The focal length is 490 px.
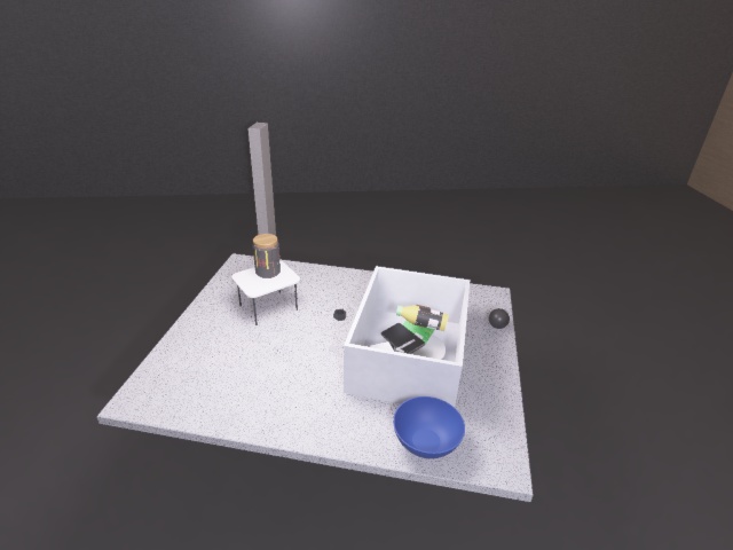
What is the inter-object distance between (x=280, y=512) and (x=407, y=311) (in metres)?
0.94

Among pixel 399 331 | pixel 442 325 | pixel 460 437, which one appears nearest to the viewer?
pixel 460 437

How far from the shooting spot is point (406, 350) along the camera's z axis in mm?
1411

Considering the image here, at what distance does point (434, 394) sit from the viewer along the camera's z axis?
1.27 m

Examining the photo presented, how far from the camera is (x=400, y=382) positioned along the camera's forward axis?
4.192 feet

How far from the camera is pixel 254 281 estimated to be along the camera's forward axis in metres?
1.57

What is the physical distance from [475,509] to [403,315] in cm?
89.1

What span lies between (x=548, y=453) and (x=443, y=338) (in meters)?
0.88

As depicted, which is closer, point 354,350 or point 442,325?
point 354,350

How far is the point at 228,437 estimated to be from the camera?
3.971 ft

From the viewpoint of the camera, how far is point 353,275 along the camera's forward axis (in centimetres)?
184.9

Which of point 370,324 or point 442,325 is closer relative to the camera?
point 442,325

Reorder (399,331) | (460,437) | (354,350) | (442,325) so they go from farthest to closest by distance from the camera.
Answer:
1. (399,331)
2. (442,325)
3. (354,350)
4. (460,437)

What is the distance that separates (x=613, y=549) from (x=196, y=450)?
1.59 meters

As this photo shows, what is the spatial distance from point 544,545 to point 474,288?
92.5 centimetres

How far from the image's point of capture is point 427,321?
4.618 feet

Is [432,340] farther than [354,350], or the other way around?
[432,340]

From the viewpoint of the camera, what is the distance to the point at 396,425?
3.958ft

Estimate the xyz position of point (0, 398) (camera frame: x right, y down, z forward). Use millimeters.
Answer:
(-1627, 548, 2184)

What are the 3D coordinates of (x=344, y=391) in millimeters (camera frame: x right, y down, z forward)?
(-61, 318, 1342)

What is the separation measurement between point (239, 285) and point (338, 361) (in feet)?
1.30

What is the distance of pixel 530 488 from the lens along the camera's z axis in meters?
1.12

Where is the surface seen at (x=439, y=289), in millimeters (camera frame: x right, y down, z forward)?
(232, 46, 1565)
